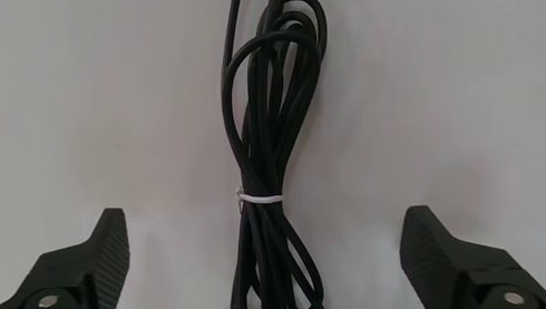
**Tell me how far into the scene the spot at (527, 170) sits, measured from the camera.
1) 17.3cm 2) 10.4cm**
1)

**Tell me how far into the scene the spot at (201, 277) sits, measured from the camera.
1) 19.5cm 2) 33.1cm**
1)

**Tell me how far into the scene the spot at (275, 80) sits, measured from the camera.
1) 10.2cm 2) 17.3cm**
2)

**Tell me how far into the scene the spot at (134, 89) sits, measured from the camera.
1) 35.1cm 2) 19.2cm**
2)

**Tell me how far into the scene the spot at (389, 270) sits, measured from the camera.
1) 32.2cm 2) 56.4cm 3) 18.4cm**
3)

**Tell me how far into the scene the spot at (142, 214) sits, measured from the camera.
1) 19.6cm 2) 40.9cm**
1)

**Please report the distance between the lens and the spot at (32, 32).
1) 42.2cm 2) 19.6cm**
2)

